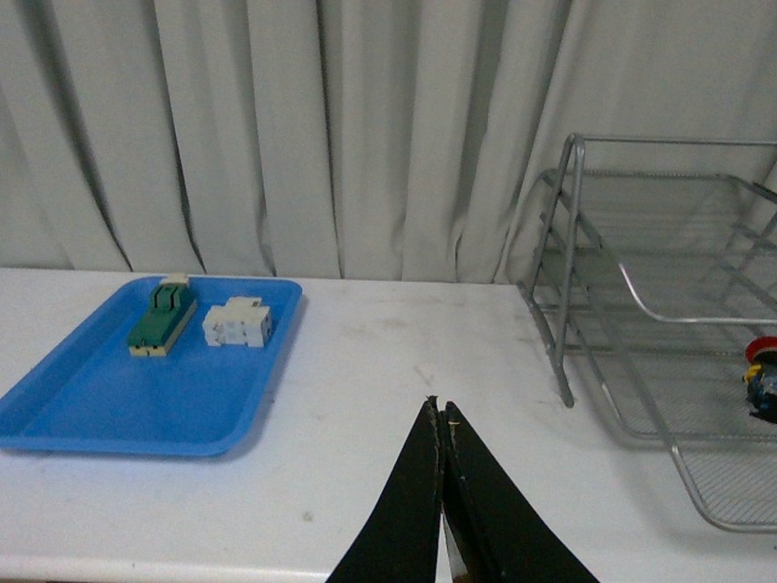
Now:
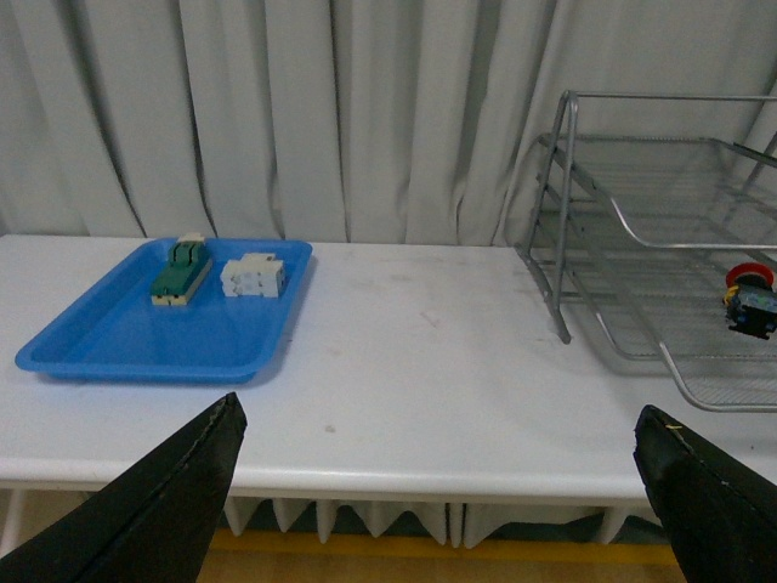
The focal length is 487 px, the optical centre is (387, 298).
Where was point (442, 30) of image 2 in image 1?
[438, 64]
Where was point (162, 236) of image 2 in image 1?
[147, 271]
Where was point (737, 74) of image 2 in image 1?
[760, 110]
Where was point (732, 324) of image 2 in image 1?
[753, 410]
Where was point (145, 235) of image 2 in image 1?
[130, 268]
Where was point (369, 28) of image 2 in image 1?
[359, 61]
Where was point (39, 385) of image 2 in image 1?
[1, 456]
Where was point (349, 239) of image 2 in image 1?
[342, 276]
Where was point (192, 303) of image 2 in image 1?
[172, 353]
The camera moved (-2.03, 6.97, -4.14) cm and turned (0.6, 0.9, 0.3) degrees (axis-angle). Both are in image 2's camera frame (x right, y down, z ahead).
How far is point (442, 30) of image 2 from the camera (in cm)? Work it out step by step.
Same point in image 1: (438, 64)
Lens distortion: small
Corrected for the turn = (438, 64) rotated by (-0.6, -0.9, -0.3) degrees = (429, 70)
Shift in y = 70 − 30 = 40 px
Pixels from centre = 70 − 298 = -228 px
Depth = (focal length × move down − pixels from centre × move ahead) ÷ shift = (487 × 6.97 − (-228) × (-4.14)) ÷ 40 = (3394.39 − 943.92) ÷ 40 = 2450.47 ÷ 40 = 61.3 cm
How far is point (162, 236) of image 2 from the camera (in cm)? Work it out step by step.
Same point in image 1: (147, 271)
Lens distortion: small
Corrected for the turn = (147, 271) rotated by (-0.6, -0.9, -0.3) degrees = (137, 277)
Shift in y = 277 − 236 = 41 px
Pixels from centre = 277 − 298 = -21 px
Depth = (focal length × move down − pixels from centre × move ahead) ÷ shift = (487 × 6.97 − (-21) × (-4.14)) ÷ 41 = (3394.39 − 86.94) ÷ 41 = 3307.45 ÷ 41 = 80.7 cm
